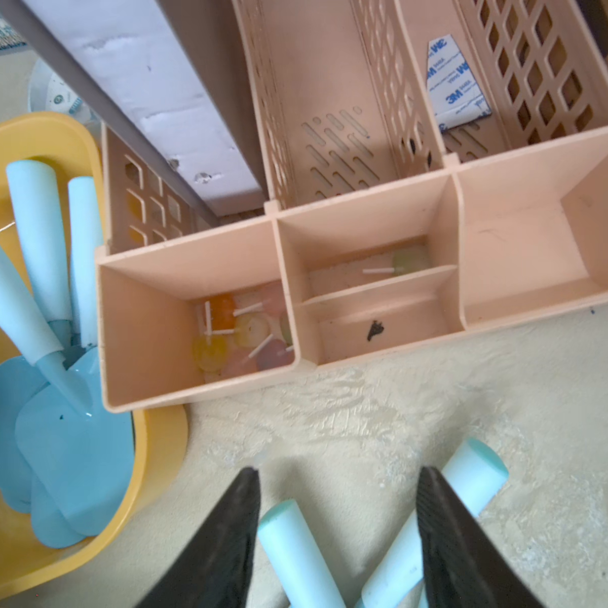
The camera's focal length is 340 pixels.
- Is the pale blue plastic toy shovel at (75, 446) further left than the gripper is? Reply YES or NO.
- YES
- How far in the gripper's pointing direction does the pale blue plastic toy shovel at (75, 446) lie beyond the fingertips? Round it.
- 0.08 meters
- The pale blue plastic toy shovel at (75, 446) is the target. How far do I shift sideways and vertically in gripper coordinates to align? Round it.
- left 0.15 meters, then down 0.07 meters
